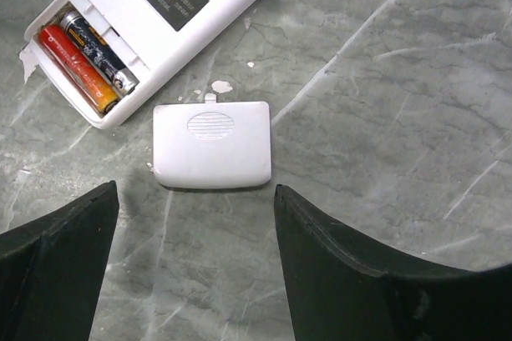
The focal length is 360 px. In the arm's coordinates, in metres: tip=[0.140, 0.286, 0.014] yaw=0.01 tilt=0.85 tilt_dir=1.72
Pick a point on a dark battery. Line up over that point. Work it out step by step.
Dark battery: at (80, 32)
Where the gripper would land: (196, 191)
Offset right in the image: about -0.045 m
Offset up in the image: about 0.065 m
Image right, in the arm's axes = (cos(yaw), sin(yaw)) = (cos(0.01), sin(0.01)) = (1.000, 0.010)
Image up, in the arm's axes = (-sin(yaw), cos(yaw)) = (-0.010, 1.000)
Move = offset right * image right + offset up * image up = -0.045 * (1.000, 0.010) + 0.065 * (-0.010, 1.000) = (-0.046, 0.065) m
Goal = tip + move = (0.140, 0.286) + (-0.046, 0.065) = (0.094, 0.351) m
Length of the move = sqrt((-0.046)^2 + 0.065^2) = 0.080 m
Lined up before moving (within 0.02 m)? 0.080 >= 0.02, so no
